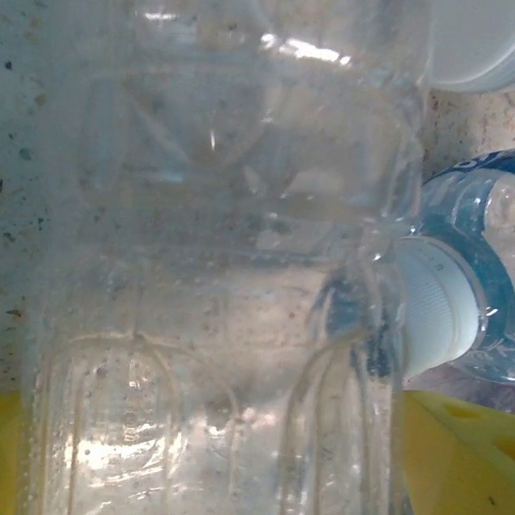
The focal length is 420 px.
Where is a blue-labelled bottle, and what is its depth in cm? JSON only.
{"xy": [482, 263], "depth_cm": 9.4}
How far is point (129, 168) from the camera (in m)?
0.099
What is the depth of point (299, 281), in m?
0.105
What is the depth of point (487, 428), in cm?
7.1
